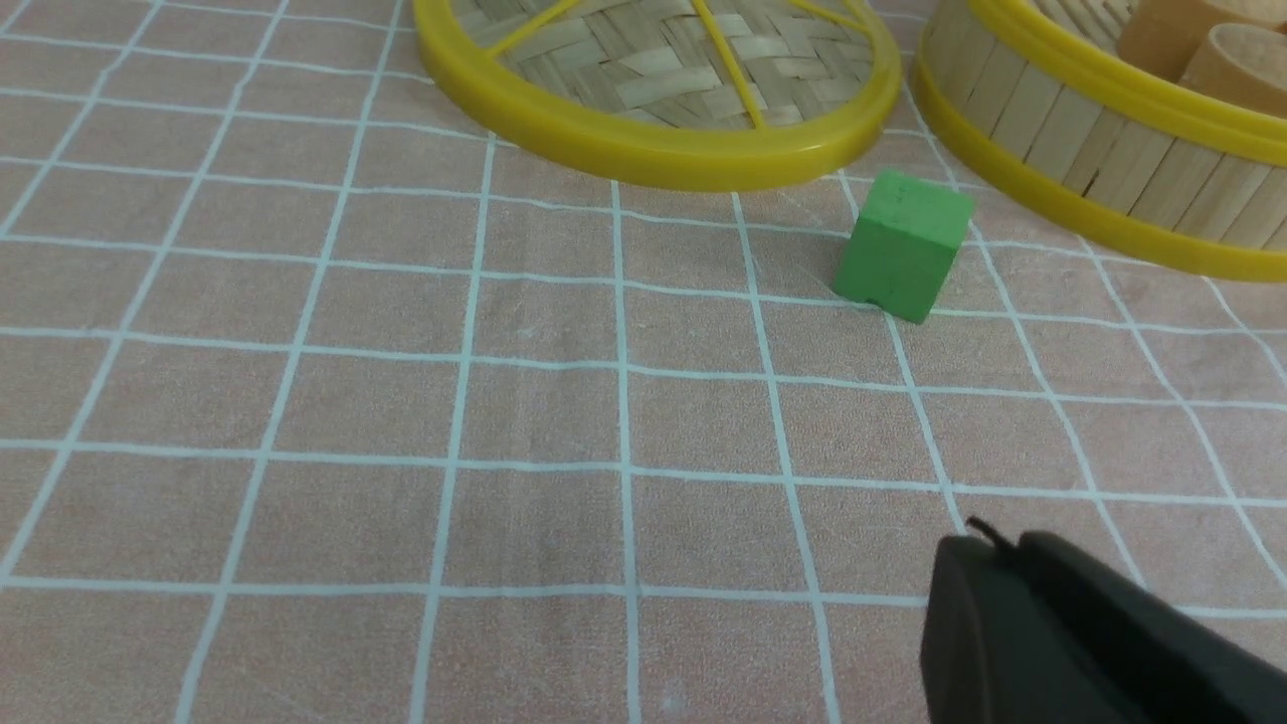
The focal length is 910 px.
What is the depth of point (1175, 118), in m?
0.335
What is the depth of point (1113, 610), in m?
0.096
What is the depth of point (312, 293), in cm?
28.4
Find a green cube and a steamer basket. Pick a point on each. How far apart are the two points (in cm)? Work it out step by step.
Green cube: at (913, 219), depth ≈ 30.6 cm
Steamer basket: at (1141, 162), depth ≈ 35.0 cm
Offset across the image ≈ 10.4 cm
Depth offset = 35.0 - 30.6 = 4.4 cm
Total distance = √(offset across the image² + depth offset²) = √(10.4² + 4.4²) = 11.3 cm
